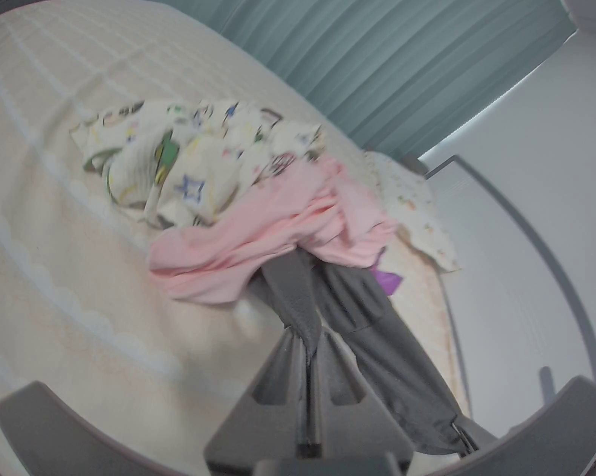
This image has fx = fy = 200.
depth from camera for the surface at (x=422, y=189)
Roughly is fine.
90 cm
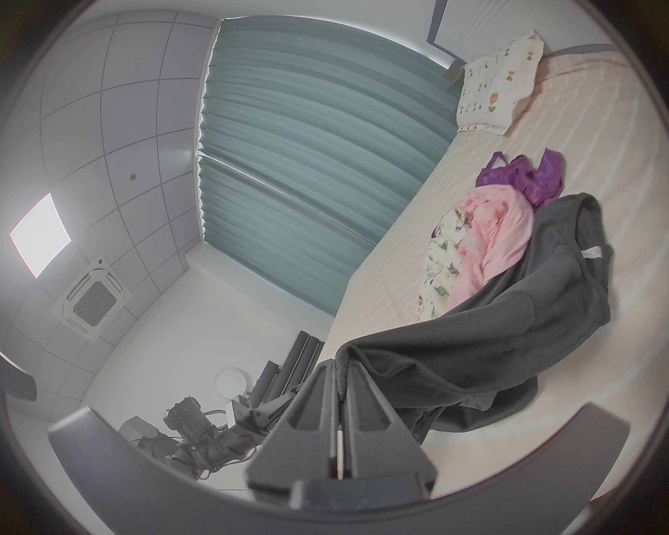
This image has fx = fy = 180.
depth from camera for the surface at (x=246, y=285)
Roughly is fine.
277 cm
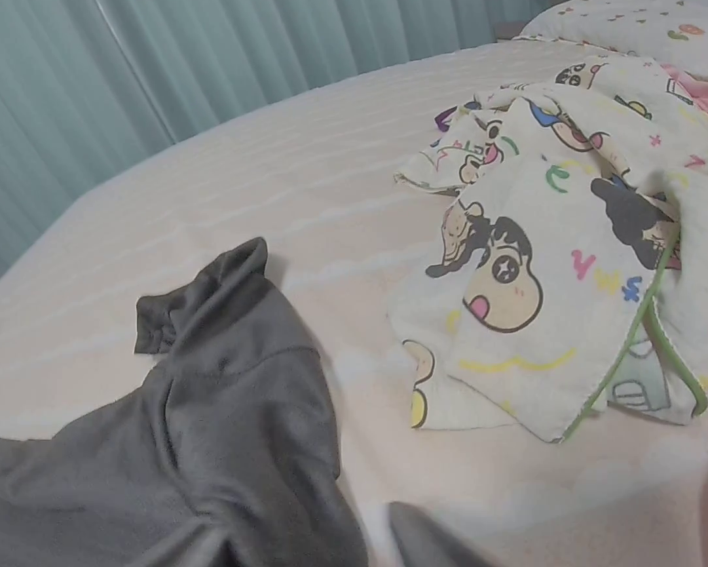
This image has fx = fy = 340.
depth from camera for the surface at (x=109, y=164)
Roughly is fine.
130 cm
